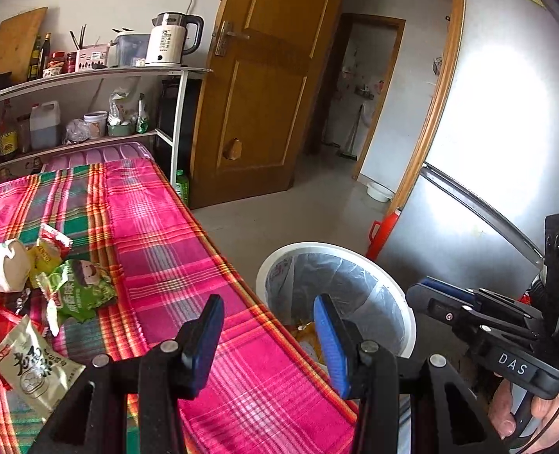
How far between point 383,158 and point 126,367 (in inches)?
101.54

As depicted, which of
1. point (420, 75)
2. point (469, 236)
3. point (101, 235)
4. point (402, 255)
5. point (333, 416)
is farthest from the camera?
point (420, 75)

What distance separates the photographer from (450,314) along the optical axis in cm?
12.0

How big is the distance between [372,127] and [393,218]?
1.595 m

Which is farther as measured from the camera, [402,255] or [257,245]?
[257,245]

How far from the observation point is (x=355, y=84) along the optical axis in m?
2.968

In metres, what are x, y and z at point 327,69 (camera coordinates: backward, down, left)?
(-2.363, -1.865, -0.584)

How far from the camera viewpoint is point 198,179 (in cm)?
116.0

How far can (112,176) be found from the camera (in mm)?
338

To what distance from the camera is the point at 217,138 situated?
110.5 cm

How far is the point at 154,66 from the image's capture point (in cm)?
64.3

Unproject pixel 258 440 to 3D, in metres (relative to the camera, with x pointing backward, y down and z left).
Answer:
(-0.108, 0.136, 0.012)

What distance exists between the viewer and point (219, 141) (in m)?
1.122

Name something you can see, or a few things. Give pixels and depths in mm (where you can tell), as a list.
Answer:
- torn white cup (8,268)
- silver fridge (506,165)
- beige packet (35,364)
- white trash bin (406,313)
- plaid tablecloth (162,243): 245 mm
- red container (383,233)

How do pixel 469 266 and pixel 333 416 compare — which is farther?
pixel 469 266

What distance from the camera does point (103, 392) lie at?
1.72 inches

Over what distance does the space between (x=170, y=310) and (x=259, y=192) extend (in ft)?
4.597

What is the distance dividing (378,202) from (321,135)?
4.161 ft
